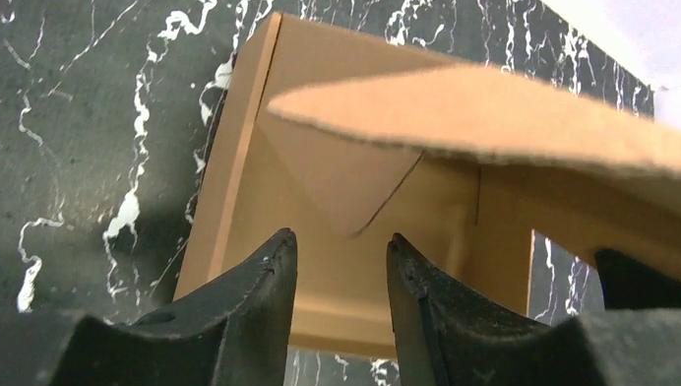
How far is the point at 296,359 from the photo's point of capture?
292mm

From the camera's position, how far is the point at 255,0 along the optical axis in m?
0.305

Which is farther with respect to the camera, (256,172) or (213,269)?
(256,172)

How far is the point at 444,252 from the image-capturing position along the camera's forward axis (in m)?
0.381

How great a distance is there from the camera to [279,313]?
0.121 metres

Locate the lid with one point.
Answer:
[527,123]

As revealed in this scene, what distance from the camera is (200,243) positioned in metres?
0.235

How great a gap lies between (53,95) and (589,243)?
0.357 m

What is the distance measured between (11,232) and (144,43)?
0.422ft

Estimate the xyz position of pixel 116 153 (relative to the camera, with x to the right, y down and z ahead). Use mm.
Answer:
(-129, -23, 245)

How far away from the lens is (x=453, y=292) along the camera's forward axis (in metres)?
0.091

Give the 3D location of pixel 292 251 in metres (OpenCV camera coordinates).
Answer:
(-0.016, 0.020, 0.147)

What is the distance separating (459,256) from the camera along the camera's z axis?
391mm

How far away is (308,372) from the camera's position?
0.296 meters

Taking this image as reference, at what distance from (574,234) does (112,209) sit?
12.38 inches

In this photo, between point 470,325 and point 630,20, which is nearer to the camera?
point 470,325

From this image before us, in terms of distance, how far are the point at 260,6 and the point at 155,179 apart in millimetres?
146

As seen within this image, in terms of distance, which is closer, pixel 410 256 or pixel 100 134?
pixel 410 256
